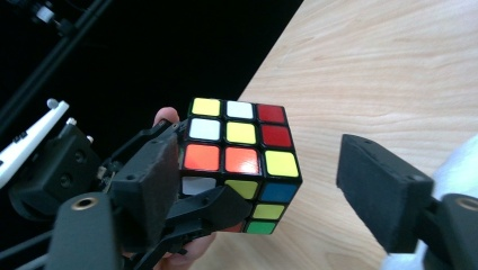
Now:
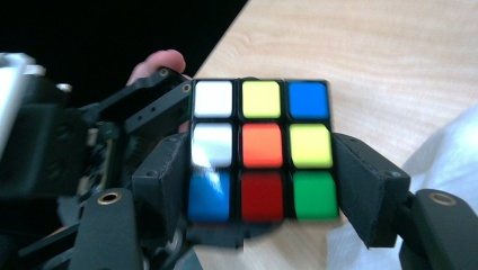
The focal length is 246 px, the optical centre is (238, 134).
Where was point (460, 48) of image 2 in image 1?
[433, 102]
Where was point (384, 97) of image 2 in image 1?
hidden
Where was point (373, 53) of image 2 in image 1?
[360, 114]
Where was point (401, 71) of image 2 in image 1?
[387, 127]
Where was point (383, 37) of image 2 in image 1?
[366, 100]
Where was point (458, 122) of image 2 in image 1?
[449, 167]
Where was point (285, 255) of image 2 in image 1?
out of view
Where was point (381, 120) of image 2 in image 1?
hidden
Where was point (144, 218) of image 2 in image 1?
on the gripper
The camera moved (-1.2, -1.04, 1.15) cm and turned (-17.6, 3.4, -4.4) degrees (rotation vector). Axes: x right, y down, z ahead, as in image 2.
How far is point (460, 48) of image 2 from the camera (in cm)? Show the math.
Match in image 1: (433, 102)
Lens distortion: small
Corrected for the turn = (433, 102) rotated by (17.6, -3.4, 4.4) degrees = (429, 39)
Shift in x = 429 - 460 = -31 px
Pixels from centre = 429 - 238 = 191 px
Depth = (focal length * move right - pixels from centre * move ahead) / shift = (246 * (-1.2) - 191 * 1.15) / (-31) = (-295.2 - 219.65) / (-31) = -514.85 / (-31) = 16.6 cm
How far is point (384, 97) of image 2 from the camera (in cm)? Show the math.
Match in image 1: hidden, so can't triangulate
Depth by eye ~ 19.2 cm
